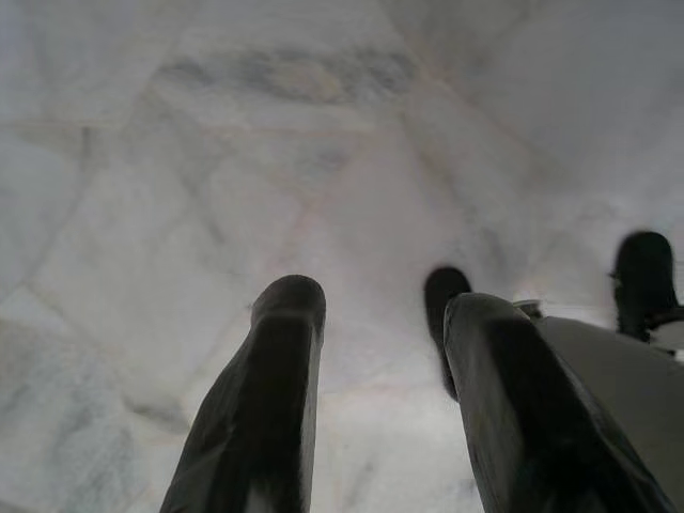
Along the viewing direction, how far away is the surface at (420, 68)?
It's roughly 63.3 cm from the lens.

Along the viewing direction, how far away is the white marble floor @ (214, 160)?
It's roughly 67.3 cm from the lens.

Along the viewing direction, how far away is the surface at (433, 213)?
It's roughly 64.1 cm from the lens.

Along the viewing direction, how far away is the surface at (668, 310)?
It's roughly 56.9 cm from the lens.

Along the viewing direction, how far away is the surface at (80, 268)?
It's roughly 71.9 cm from the lens.

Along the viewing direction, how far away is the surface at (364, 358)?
It's roughly 66.8 cm from the lens.

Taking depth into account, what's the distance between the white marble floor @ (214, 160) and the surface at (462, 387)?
I'd say 65.0 cm.

